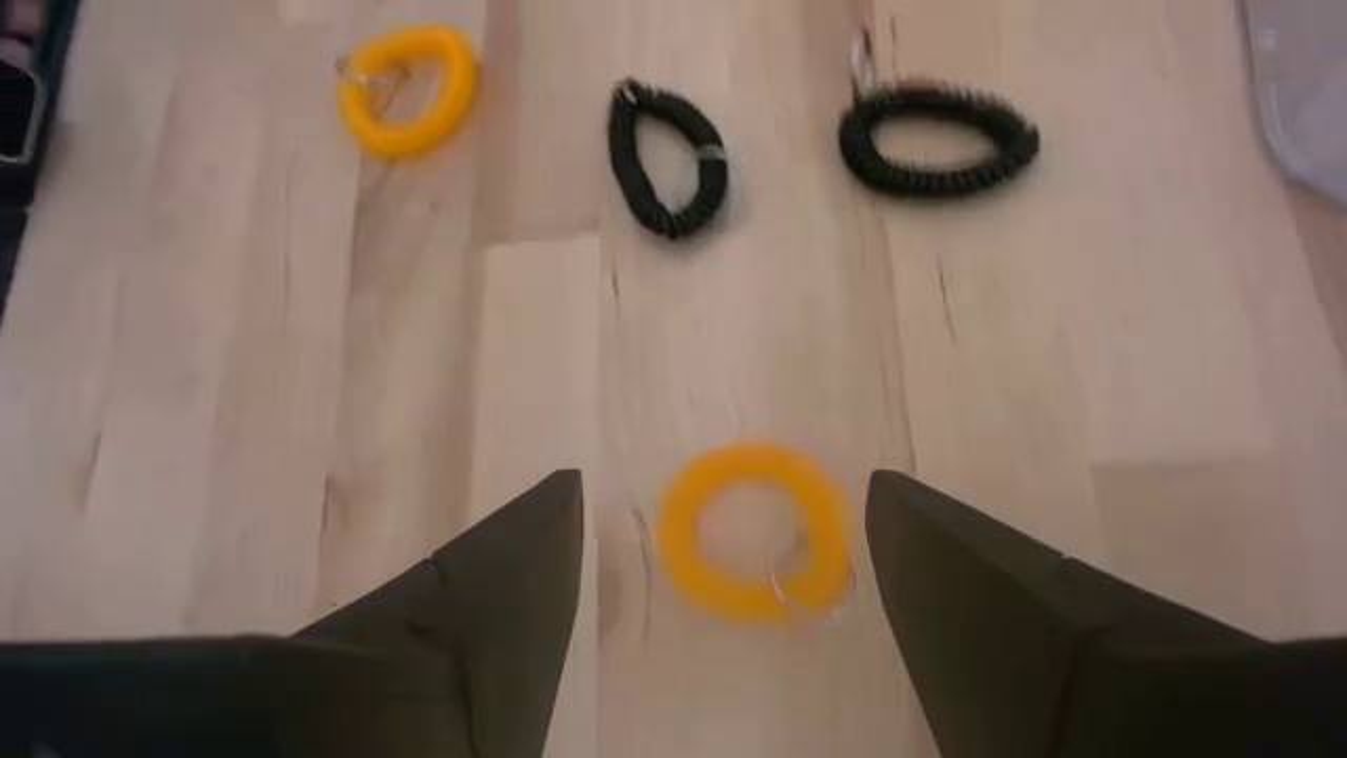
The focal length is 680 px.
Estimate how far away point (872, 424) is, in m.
0.20
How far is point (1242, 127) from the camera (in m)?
0.21
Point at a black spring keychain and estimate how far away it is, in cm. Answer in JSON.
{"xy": [933, 102], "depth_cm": 21.7}
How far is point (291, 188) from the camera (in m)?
0.26
